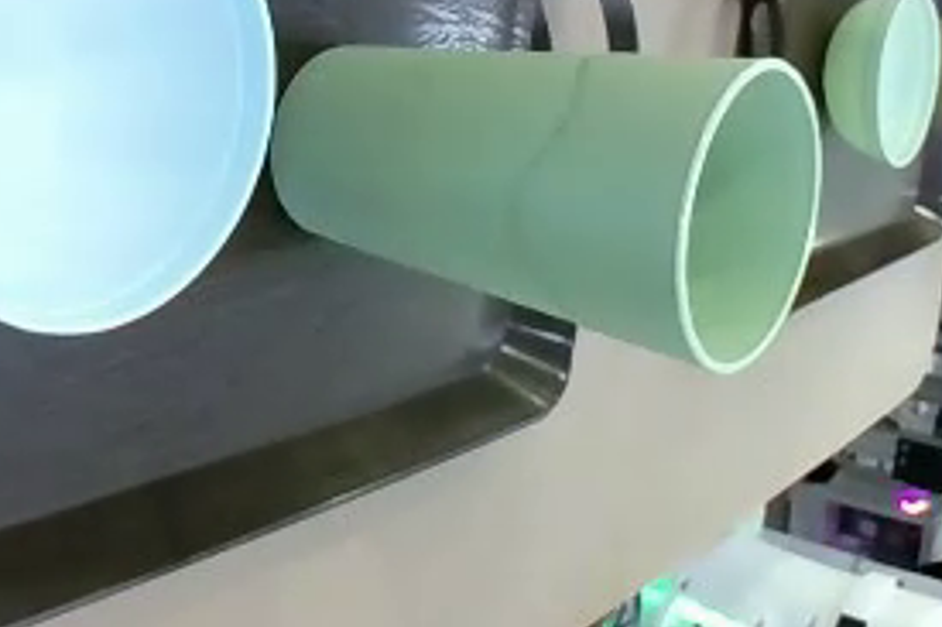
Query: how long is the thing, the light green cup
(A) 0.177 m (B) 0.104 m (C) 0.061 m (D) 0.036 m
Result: (A) 0.177 m
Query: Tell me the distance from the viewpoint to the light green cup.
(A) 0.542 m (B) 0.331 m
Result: (B) 0.331 m
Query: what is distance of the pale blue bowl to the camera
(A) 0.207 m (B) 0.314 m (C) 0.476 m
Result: (B) 0.314 m
